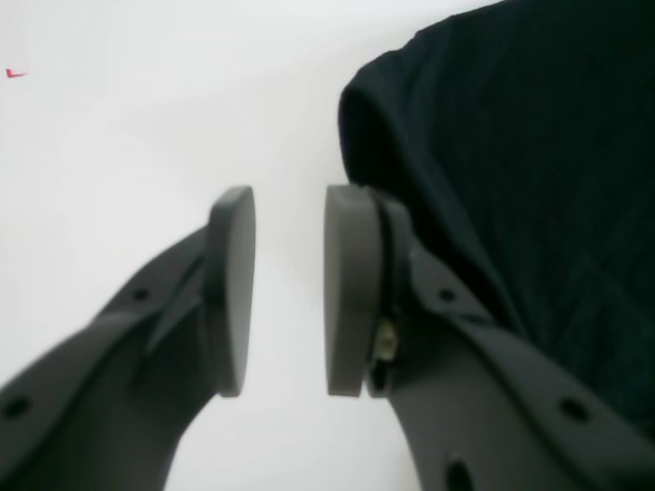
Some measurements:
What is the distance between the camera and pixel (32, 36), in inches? 7.2 in.
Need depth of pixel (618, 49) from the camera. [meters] 0.200 m.
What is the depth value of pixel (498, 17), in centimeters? 19.4 cm.
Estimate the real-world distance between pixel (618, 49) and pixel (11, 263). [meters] 0.258 m.
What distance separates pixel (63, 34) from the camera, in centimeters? 18.3 cm.
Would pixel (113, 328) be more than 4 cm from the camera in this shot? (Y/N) Y.
